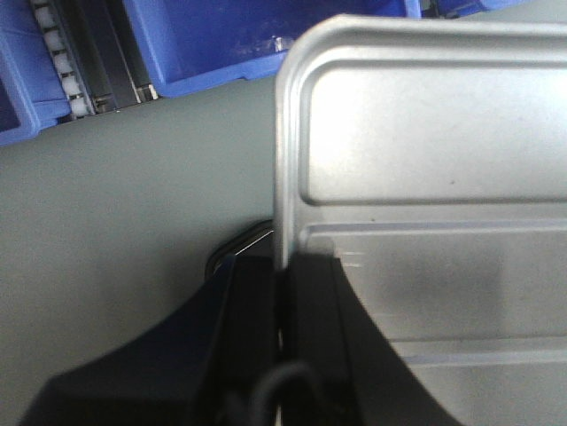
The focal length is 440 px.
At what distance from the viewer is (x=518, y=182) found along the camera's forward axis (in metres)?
0.148

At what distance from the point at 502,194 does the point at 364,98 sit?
60 mm

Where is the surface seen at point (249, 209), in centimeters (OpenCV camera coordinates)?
(-5.0, 3.7, 93.2)

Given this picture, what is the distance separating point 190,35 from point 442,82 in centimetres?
74.3

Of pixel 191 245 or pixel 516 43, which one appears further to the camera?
pixel 191 245

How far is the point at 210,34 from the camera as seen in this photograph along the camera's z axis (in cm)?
80.5

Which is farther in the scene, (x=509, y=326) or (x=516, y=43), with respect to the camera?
(x=509, y=326)

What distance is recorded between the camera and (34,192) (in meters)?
0.933

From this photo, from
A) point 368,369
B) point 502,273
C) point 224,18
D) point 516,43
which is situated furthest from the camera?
point 224,18

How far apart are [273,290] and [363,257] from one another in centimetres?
5.5

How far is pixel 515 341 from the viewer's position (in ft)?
0.537

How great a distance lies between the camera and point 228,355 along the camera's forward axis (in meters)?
0.079

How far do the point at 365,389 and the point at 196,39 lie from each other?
0.821 m

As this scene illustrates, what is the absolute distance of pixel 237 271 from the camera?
4.27 inches

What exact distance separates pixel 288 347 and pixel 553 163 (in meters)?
0.117

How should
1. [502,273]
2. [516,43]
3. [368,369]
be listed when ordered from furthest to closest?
[502,273], [516,43], [368,369]

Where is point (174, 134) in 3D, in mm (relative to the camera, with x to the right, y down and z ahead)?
(-204, -121, 908)

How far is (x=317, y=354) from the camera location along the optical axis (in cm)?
7.6

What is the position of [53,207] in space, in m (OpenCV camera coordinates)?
(-0.463, 0.031, 0.932)

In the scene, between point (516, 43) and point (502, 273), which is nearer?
point (516, 43)

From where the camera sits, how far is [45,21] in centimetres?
75.5

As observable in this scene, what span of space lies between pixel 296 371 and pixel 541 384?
0.471ft

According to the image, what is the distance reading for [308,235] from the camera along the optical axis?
5.42 inches
